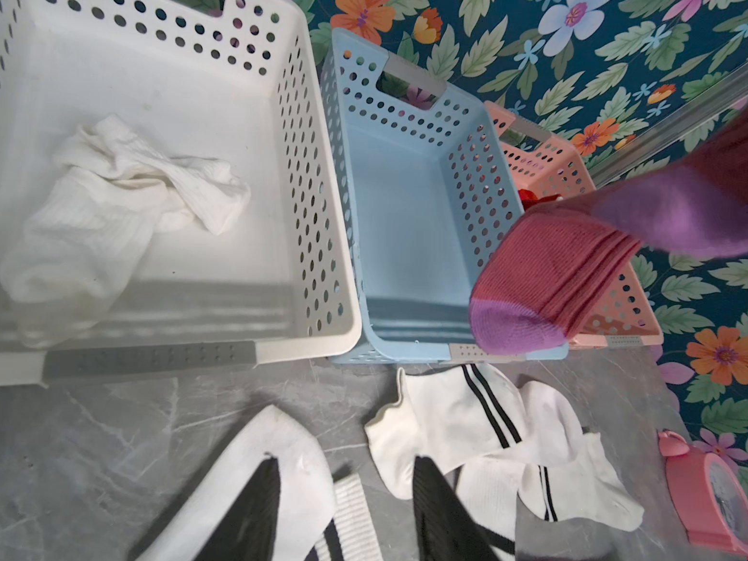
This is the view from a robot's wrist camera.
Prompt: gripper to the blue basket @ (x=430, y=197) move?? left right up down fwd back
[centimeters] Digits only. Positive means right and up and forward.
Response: 9.9, 0.1, 35.5

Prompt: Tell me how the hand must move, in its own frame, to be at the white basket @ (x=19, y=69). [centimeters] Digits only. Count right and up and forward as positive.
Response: -23.5, 11.6, 20.8

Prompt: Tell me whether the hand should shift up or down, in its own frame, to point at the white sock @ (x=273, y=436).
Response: down

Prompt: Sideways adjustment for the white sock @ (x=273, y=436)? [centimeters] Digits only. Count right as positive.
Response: -5.1

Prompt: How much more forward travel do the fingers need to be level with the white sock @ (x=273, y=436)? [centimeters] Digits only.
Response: 8.4

